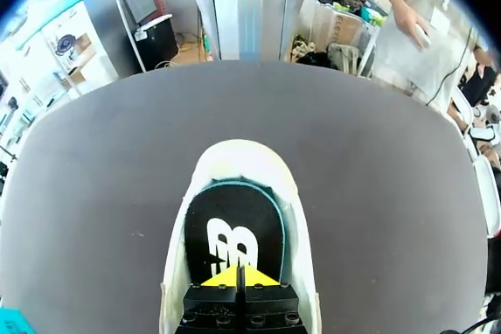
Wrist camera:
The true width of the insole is 56 mm.
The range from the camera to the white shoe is 88 mm.
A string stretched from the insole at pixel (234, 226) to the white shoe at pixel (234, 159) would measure 36 mm.
